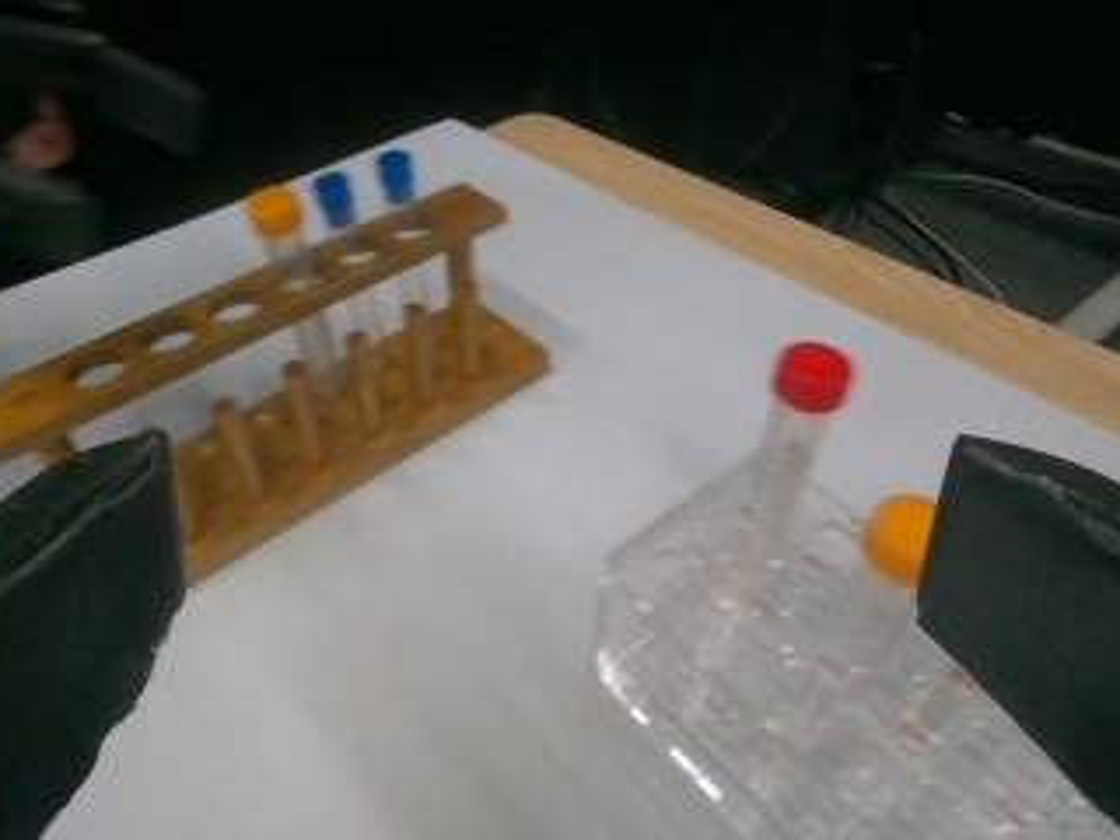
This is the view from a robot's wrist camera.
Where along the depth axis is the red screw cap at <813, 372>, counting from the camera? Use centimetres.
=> Roughly 21.1cm from the viewpoint.
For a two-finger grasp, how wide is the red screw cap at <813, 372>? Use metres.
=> Probably around 0.019m.
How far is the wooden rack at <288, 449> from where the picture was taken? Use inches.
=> It's roughly 13.9in from the lens.
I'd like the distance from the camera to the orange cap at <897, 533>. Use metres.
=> Maybe 0.179m.
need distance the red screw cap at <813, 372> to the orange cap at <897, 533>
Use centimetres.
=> That's roughly 5.2cm.
